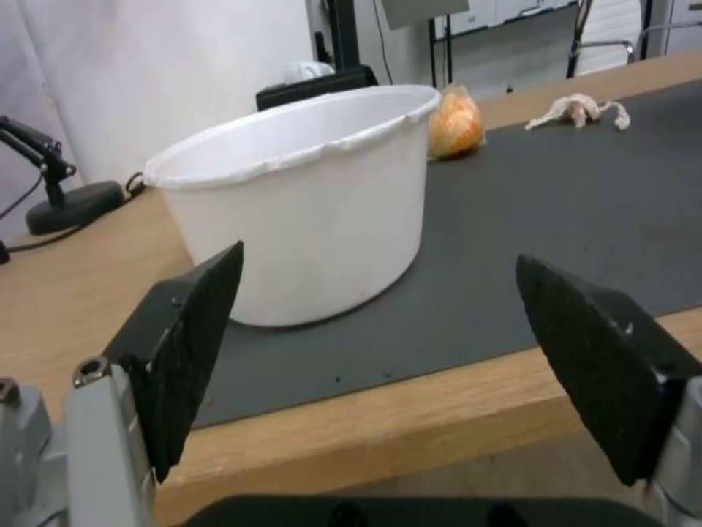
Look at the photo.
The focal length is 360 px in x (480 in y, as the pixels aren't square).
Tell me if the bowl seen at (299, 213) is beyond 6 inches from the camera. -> yep
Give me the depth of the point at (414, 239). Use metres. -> 0.272 metres
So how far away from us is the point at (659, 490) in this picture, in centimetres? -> 7.4 centimetres
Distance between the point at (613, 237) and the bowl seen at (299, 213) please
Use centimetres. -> 23.2 centimetres
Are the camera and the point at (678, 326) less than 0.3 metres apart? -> yep
